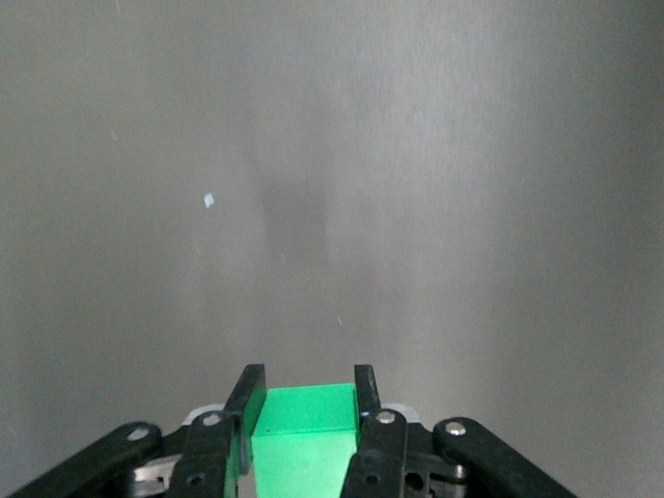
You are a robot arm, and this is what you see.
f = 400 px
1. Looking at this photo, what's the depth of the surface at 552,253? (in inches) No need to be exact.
10 in
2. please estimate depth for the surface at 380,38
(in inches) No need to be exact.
9 in
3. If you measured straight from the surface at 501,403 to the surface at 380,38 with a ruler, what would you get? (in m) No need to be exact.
0.24 m
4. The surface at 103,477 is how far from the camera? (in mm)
94 mm
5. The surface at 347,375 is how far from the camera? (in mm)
268 mm
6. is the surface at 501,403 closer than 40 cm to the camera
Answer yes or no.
yes
